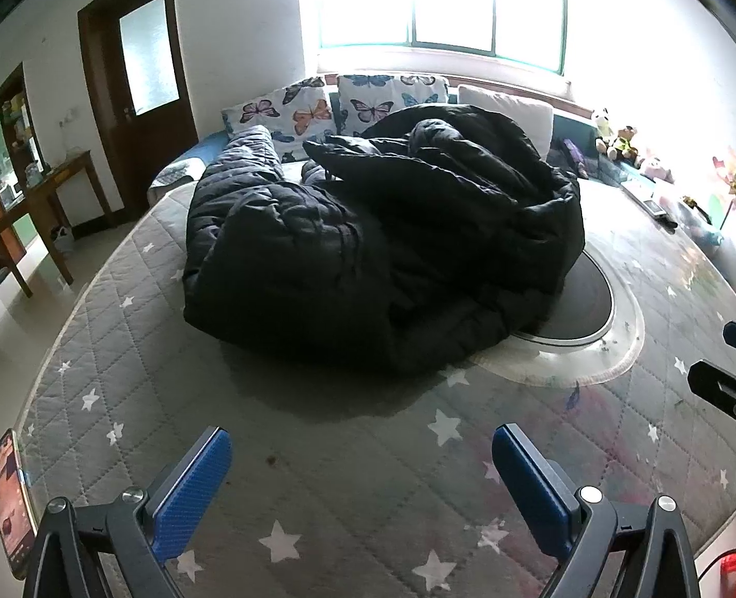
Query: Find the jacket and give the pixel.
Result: [381, 255]
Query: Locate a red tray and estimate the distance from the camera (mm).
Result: Not in frame
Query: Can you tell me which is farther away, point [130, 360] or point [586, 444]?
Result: Point [130, 360]
